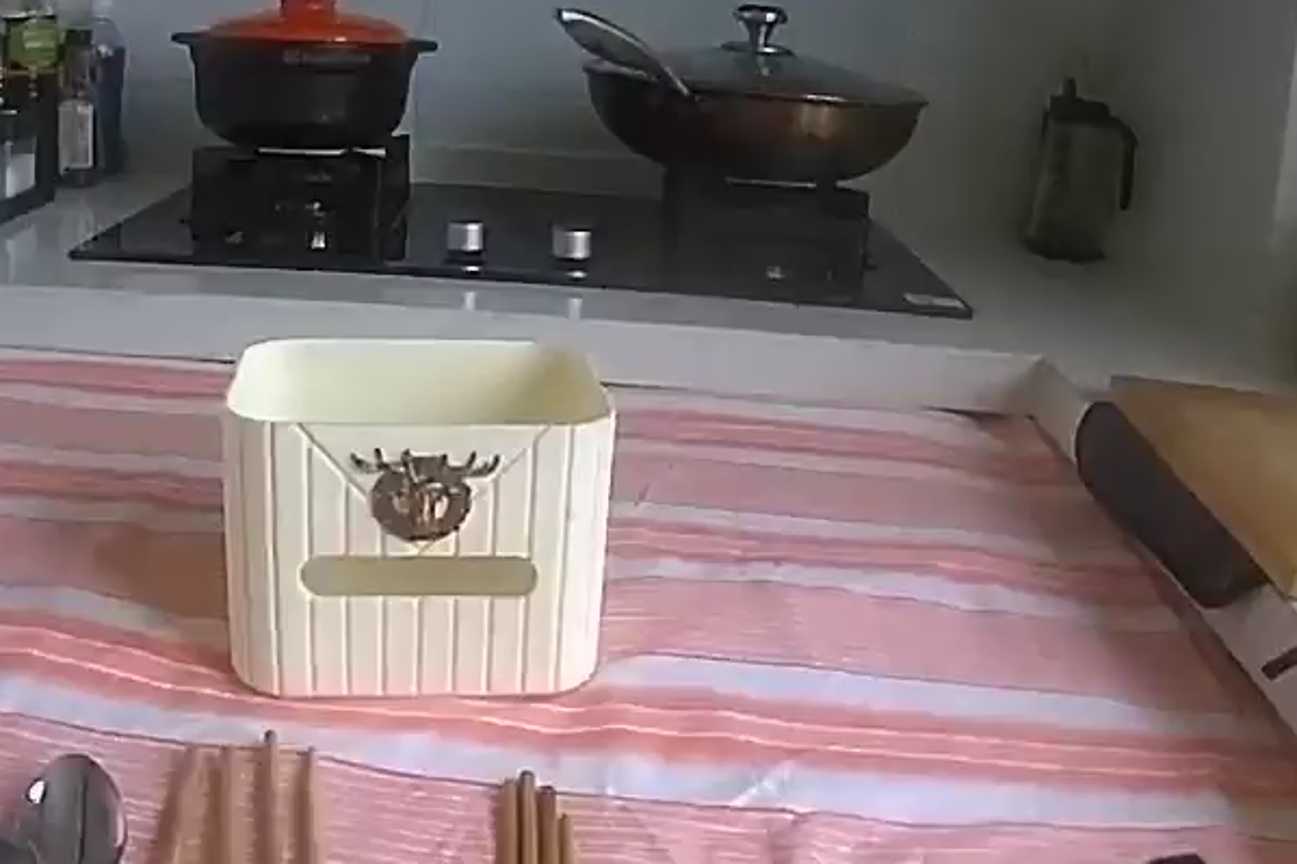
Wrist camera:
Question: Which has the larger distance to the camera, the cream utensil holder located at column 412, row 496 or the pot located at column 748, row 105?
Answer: The pot

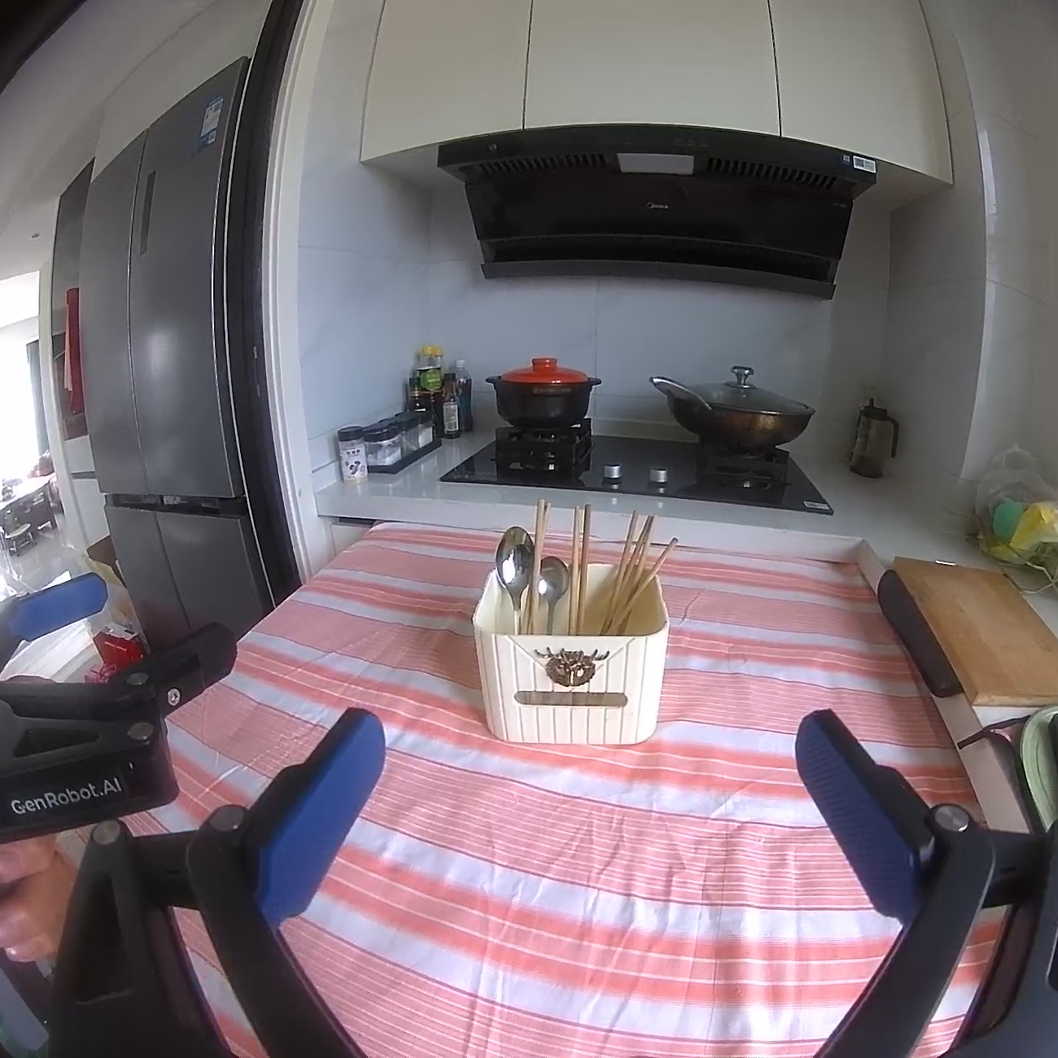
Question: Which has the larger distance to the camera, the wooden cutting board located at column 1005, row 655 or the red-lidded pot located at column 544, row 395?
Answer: The red-lidded pot

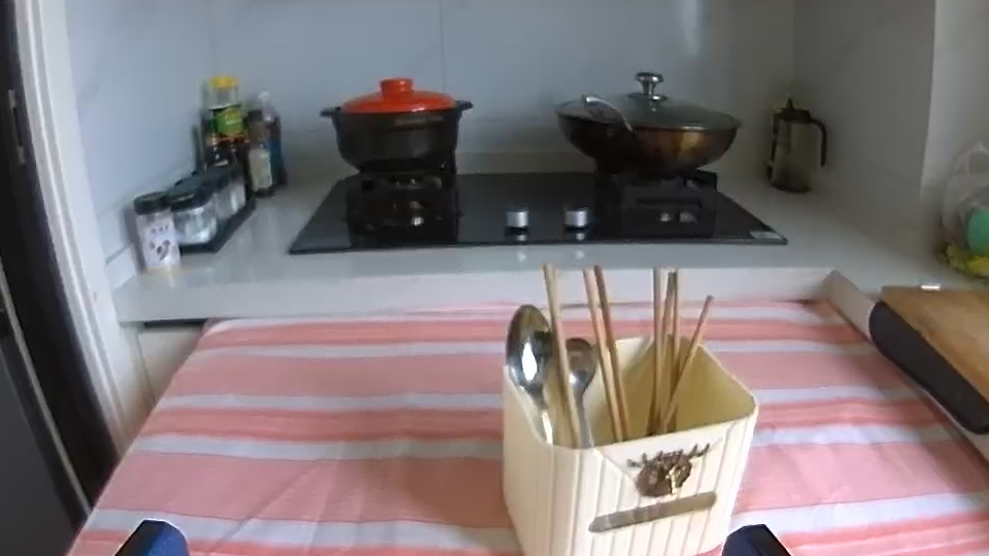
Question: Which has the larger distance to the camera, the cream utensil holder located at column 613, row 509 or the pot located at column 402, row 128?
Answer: The pot

